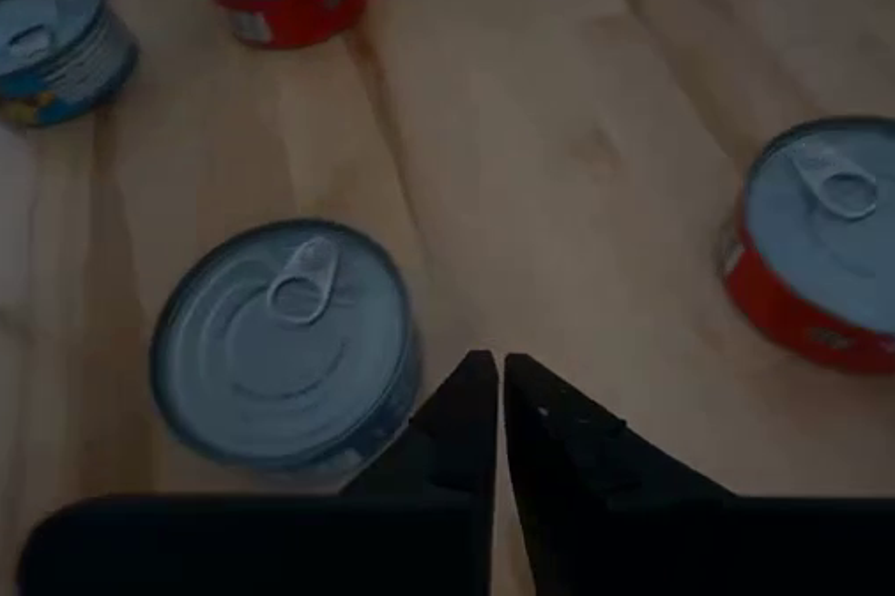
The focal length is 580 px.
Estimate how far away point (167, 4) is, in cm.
32.1
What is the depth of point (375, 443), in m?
0.179
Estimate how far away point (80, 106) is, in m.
0.278
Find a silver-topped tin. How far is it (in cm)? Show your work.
Location: (285, 338)
Opposite edges: (272, 471), (303, 220)
Size in the image = sqrt((303 - 272)**2 + (471 - 220)**2) = 253 px
True size ~ 8.2 cm
Depth = focal length * true size / size in the image = 580 * 8.2 / 253 = 18.8 cm
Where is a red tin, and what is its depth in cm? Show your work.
Location: (872, 239)
Opposite edges: (869, 117), (869, 374)
Size in the image = 374 - 117 = 257 px
True size ~ 8.7 cm
Depth = focal length * true size / size in the image = 580 * 8.7 / 257 = 19.6 cm
